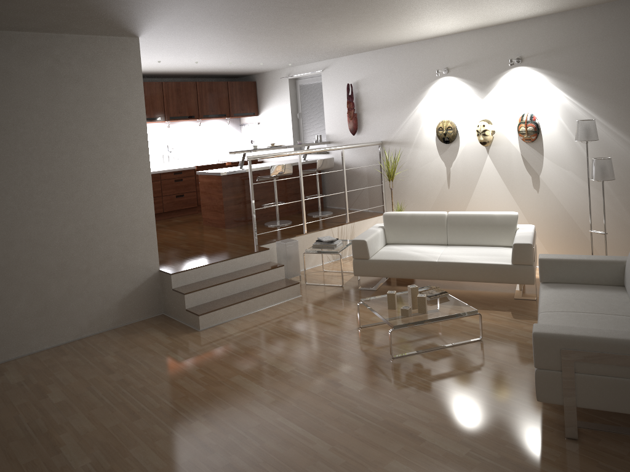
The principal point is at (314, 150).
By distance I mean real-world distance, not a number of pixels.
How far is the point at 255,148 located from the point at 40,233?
339cm

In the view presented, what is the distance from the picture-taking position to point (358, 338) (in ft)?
14.7

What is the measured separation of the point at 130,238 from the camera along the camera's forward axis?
17.3 ft

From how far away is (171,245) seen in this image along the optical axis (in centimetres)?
663

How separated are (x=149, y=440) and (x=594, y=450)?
249 cm

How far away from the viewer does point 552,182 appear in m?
5.92

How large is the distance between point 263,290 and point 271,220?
236 cm

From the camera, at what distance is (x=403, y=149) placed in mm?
7452

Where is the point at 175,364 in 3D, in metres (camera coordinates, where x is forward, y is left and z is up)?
(4.26, 1.11, -1.70)

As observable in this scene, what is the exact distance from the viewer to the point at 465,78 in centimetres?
662

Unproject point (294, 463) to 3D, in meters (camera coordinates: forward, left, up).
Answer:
(2.91, 0.11, -1.69)

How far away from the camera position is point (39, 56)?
4.76 meters

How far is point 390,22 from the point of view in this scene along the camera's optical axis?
555cm

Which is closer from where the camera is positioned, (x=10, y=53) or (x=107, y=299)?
(x=10, y=53)

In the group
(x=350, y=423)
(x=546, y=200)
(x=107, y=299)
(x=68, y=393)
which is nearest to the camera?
(x=350, y=423)

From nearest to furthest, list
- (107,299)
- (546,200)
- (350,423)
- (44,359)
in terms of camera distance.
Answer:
(350,423), (44,359), (107,299), (546,200)

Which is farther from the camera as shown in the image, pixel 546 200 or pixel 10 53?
pixel 546 200

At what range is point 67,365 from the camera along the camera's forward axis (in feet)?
14.4

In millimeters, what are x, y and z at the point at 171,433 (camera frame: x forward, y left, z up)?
(3280, 871, -1729)

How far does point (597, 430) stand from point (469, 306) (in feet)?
4.66

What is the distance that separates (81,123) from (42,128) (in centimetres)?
34

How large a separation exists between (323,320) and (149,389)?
1.69 m

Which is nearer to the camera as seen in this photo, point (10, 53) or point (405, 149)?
point (10, 53)
